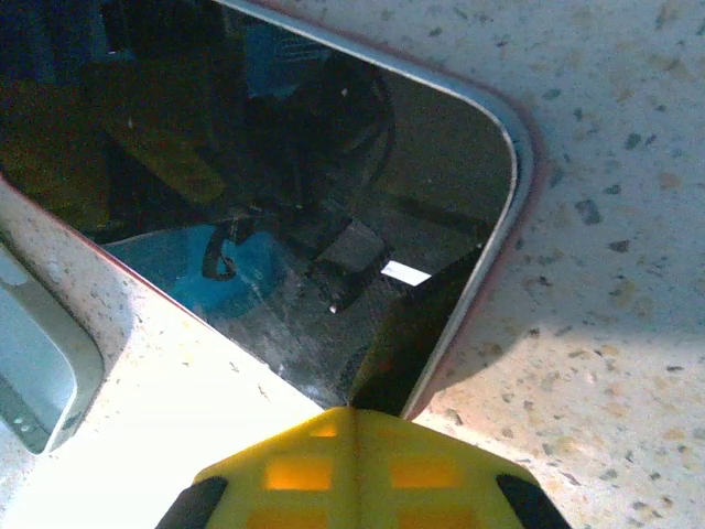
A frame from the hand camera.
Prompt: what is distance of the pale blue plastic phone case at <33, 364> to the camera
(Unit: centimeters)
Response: 17.3

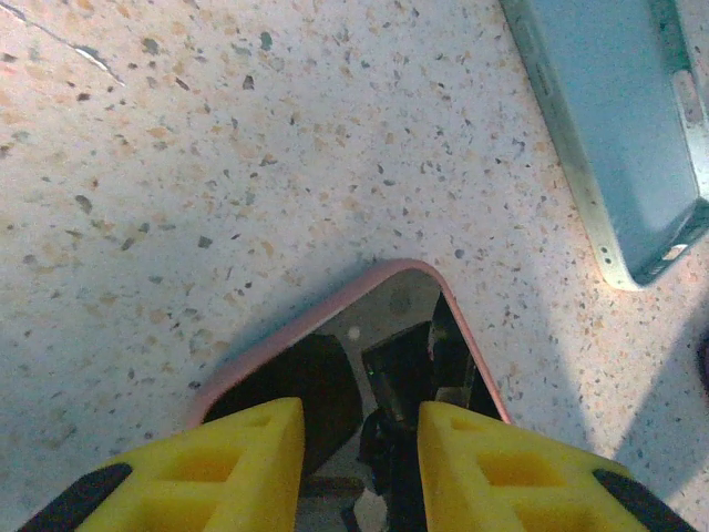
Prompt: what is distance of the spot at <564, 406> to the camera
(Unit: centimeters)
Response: 15.3

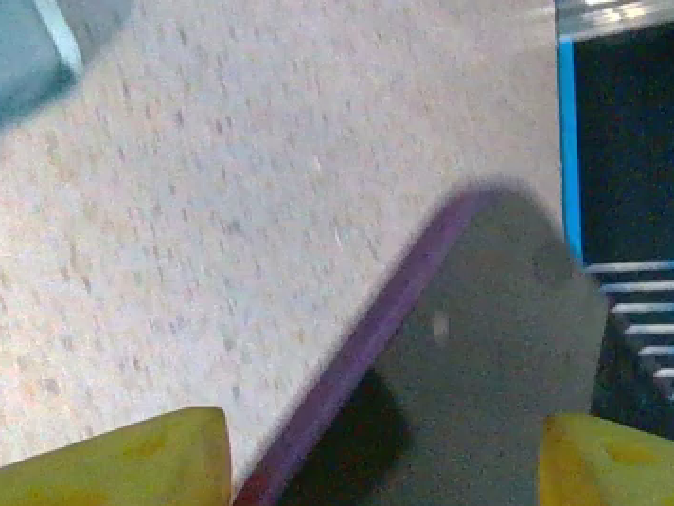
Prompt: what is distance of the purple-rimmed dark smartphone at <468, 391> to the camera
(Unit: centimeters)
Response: 10.7

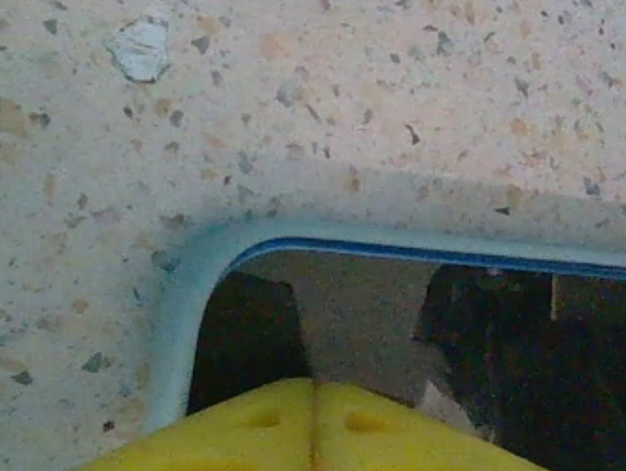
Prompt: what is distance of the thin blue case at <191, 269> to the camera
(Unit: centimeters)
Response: 9.7

